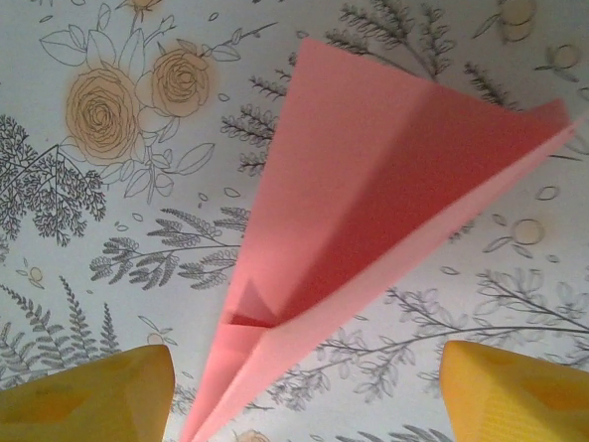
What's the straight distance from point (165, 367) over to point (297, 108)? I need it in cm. 9.4 centimetres.
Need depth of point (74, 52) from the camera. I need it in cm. 16.7 centimetres.
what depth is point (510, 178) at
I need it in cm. 12.3 centimetres.
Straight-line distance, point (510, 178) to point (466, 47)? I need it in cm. 4.4 centimetres.
